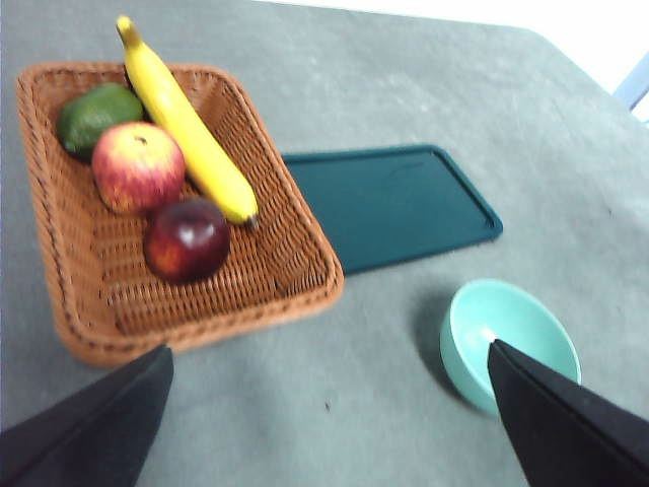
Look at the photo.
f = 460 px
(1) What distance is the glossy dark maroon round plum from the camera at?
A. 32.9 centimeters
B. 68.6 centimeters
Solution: A. 32.9 centimeters
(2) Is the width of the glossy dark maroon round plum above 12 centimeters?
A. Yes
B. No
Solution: B. No
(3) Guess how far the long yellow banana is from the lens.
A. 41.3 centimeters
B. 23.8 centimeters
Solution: A. 41.3 centimeters
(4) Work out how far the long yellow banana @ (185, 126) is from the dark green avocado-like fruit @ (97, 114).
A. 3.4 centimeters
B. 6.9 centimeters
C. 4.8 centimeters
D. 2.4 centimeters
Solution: B. 6.9 centimeters
